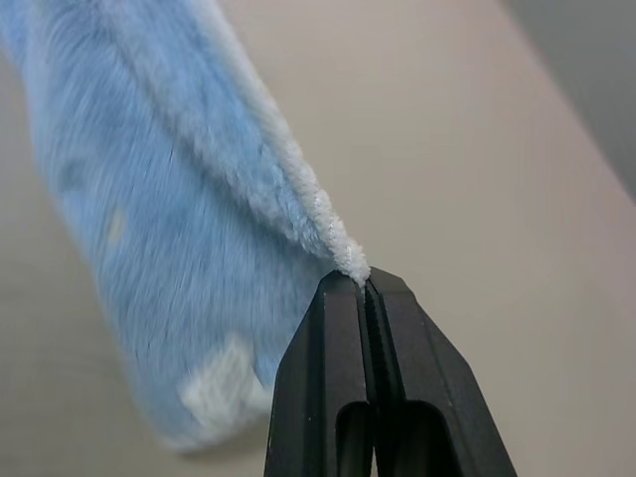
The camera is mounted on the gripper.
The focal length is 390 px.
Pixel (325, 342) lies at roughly 7 centimetres from the camera.
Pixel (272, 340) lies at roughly 11 centimetres from the camera.
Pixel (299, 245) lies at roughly 9 centimetres from the camera.
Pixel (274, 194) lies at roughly 10 centimetres from the camera.
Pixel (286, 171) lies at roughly 9 centimetres from the camera.
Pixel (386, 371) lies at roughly 6 centimetres from the camera.
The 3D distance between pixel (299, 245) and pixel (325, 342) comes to 3 centimetres.
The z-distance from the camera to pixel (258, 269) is 11 centimetres.
